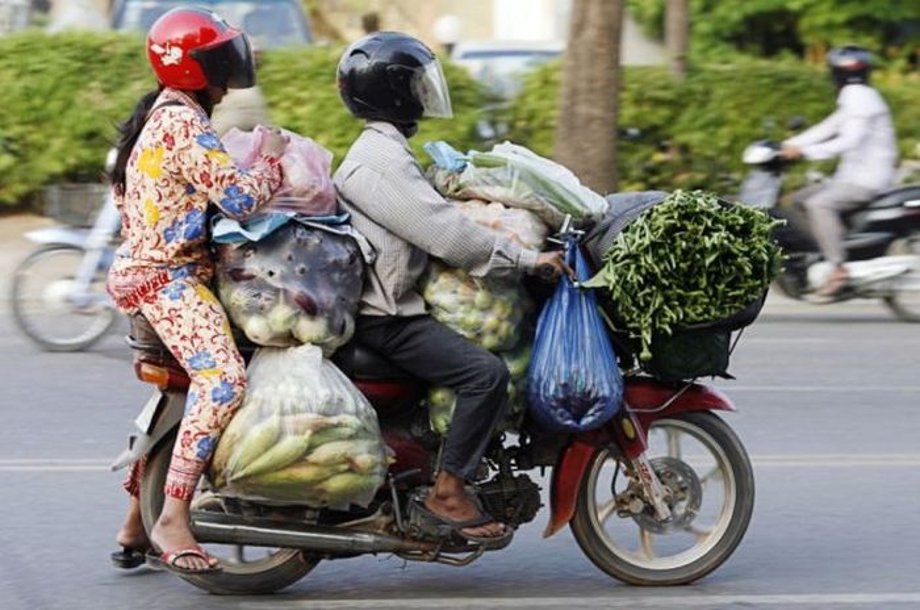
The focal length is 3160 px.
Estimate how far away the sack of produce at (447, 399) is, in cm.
1013.9
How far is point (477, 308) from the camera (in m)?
10.052
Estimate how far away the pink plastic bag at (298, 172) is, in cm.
986.9
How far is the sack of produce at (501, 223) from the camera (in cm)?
1009.2
